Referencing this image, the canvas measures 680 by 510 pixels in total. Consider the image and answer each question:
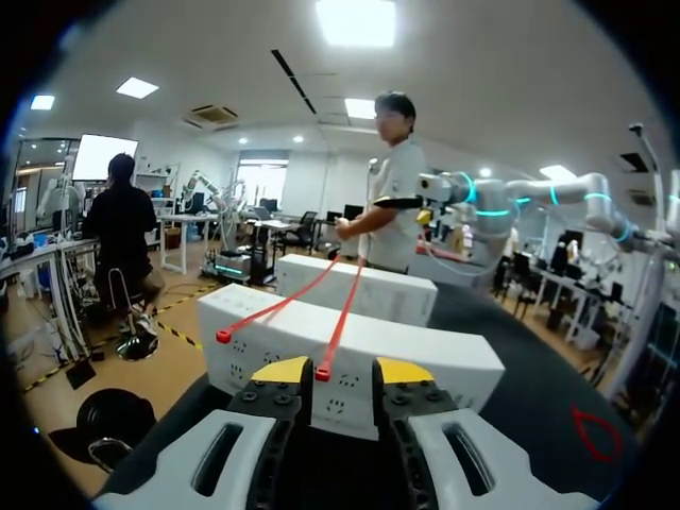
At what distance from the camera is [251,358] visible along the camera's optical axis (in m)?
0.173

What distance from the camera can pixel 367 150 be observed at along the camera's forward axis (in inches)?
176.87

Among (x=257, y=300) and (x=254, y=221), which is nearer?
(x=257, y=300)

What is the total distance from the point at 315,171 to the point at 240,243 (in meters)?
2.350

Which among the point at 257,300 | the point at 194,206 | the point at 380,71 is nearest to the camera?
the point at 257,300

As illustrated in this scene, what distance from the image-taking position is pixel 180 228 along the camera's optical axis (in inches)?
142.02

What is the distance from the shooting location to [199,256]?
3.271 metres

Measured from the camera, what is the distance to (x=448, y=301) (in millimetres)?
651

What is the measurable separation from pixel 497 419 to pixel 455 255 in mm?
1878

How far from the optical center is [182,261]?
7.816 feet

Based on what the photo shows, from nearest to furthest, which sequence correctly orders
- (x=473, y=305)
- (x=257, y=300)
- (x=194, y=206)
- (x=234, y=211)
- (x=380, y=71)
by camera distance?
(x=257, y=300) → (x=473, y=305) → (x=380, y=71) → (x=234, y=211) → (x=194, y=206)

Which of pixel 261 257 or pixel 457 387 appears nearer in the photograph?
pixel 457 387

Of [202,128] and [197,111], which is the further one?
[202,128]

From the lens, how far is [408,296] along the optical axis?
0.360 meters

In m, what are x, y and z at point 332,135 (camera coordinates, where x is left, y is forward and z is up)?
(0.253, 3.833, 2.447)

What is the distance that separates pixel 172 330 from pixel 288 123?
3.800 metres

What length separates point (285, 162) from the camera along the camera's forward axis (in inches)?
192.84

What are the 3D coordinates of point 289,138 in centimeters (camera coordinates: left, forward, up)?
(117.7, 414.6, 262.7)

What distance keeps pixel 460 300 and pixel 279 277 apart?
1.914ft

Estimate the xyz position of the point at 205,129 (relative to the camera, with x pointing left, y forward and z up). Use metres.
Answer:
(2.905, 3.403, 2.786)

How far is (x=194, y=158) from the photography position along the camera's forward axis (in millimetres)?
3955

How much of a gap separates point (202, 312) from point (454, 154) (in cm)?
475.7

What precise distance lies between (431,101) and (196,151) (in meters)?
4.907
